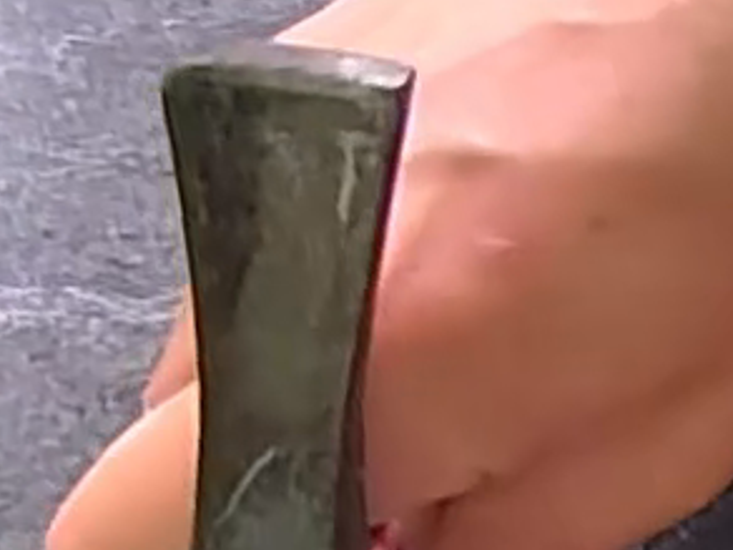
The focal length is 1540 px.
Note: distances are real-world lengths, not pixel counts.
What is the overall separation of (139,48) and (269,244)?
0.199 metres

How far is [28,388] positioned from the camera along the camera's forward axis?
0.931 feet

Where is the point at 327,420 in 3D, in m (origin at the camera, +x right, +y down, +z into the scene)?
(-0.004, 0.014, 0.148)

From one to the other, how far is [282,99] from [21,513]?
156mm

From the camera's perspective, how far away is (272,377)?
14.8cm

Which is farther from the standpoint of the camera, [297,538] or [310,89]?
[297,538]

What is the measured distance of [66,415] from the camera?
28.0 centimetres

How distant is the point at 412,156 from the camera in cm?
17.0

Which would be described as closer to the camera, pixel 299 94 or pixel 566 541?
pixel 299 94

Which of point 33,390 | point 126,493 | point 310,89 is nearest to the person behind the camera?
point 310,89

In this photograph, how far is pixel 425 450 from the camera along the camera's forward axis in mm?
165

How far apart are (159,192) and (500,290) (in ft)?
0.505

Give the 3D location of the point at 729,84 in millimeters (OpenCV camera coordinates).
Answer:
(42, -22, 176)

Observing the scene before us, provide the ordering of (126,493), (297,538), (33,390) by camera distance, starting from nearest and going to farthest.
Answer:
(297,538) < (126,493) < (33,390)

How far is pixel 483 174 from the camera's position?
169mm

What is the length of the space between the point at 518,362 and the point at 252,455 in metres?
0.032

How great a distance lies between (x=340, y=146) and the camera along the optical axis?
13.4 cm

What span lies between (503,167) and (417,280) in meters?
0.016

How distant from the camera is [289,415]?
0.488 feet

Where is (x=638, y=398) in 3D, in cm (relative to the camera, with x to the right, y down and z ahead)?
(3.1, 1.4, 17.8)

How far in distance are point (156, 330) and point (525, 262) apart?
137 mm

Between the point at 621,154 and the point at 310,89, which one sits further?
the point at 621,154

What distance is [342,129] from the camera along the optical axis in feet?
0.437
